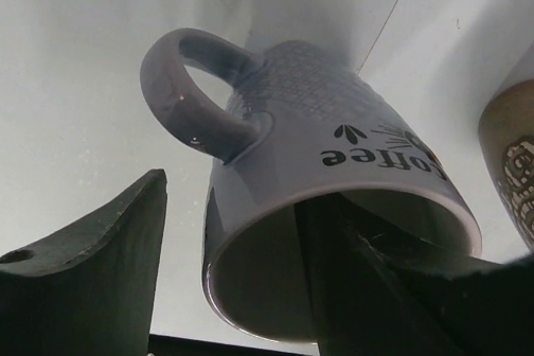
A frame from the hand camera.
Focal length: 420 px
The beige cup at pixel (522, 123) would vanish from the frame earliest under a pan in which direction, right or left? left
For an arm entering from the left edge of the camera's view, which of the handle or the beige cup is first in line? the handle
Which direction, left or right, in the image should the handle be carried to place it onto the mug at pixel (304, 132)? right
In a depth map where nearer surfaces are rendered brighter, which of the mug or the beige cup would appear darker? the beige cup
